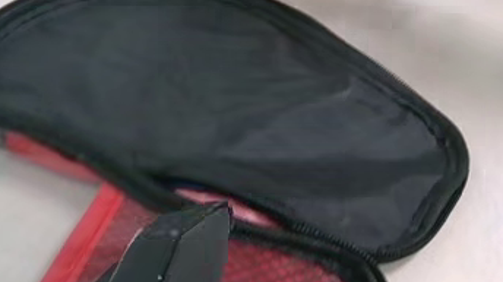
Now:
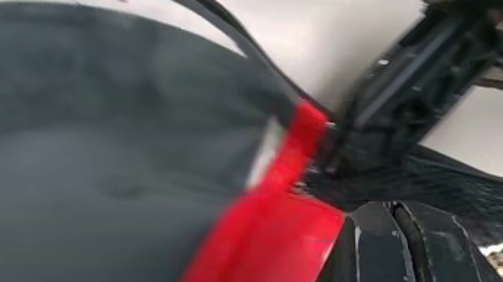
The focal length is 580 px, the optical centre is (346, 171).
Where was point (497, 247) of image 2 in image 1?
out of view
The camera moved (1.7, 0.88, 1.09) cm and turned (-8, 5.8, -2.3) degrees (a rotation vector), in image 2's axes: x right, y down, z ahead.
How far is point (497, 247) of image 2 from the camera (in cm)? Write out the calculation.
In image 1: out of view, so can't triangulate
Depth by eye ≈ 19.0 cm
